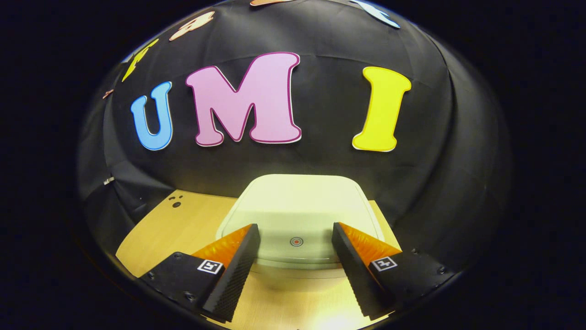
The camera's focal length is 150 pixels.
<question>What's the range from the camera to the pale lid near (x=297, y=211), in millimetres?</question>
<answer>I'd estimate 197 mm.</answer>
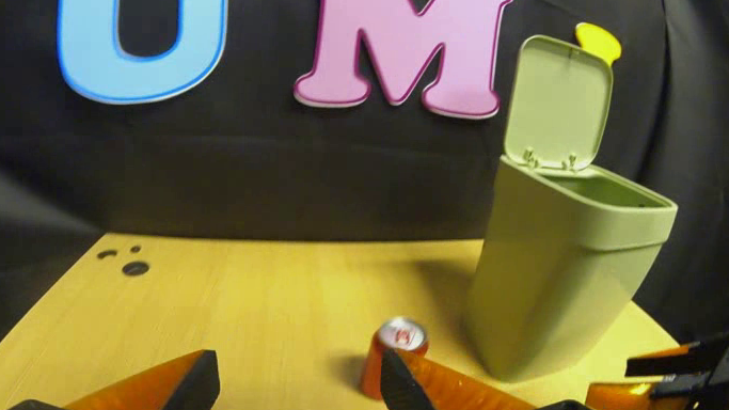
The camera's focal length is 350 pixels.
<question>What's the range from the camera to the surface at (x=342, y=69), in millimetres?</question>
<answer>I'd estimate 497 mm.</answer>
